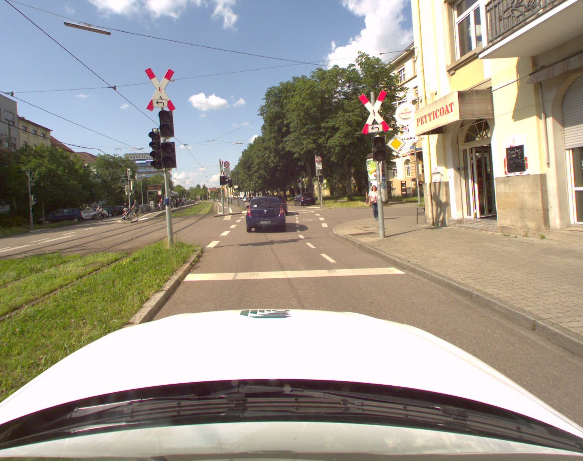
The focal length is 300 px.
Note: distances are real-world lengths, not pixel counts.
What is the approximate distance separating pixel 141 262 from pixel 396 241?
6772 millimetres

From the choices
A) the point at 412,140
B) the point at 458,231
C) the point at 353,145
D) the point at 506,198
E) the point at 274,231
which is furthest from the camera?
the point at 353,145

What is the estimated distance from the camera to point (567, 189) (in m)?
7.29

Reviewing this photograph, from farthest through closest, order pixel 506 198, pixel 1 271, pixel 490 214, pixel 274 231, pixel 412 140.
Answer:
1. pixel 274 231
2. pixel 412 140
3. pixel 490 214
4. pixel 506 198
5. pixel 1 271

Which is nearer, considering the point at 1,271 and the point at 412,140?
the point at 1,271

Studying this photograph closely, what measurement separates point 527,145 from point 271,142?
33.5 m

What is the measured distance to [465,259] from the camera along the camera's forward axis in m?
6.49

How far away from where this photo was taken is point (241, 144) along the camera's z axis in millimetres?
36475

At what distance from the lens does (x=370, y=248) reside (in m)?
8.48

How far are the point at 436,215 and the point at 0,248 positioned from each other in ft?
58.4

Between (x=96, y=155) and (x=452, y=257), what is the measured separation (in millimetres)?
70783

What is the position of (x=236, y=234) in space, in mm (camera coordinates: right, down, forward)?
(-2330, 129, 12474)

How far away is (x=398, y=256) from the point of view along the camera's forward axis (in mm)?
7278

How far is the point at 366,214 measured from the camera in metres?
19.9

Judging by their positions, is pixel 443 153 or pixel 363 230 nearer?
pixel 443 153

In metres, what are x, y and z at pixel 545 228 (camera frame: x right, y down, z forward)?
(5.67, -0.11, 7.56)

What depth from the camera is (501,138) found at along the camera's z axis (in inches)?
326

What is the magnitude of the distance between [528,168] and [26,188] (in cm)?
3514

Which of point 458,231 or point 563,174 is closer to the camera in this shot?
point 563,174

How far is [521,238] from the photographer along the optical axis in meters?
7.73

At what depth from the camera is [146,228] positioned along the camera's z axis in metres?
16.5

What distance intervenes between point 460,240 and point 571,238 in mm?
1953

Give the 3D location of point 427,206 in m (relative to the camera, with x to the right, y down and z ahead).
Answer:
(4.96, -0.92, 11.86)
